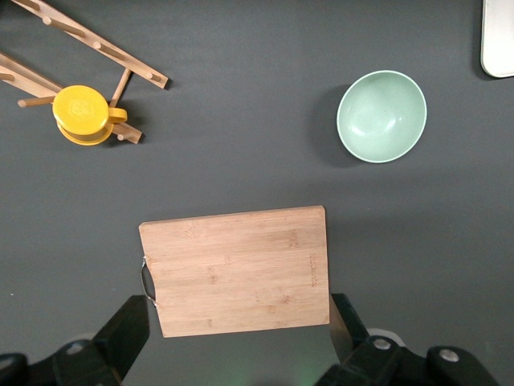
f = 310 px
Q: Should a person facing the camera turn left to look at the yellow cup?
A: no
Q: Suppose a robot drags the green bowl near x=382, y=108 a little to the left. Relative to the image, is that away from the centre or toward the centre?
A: toward the centre
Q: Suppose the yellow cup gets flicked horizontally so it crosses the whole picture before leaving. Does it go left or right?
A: right
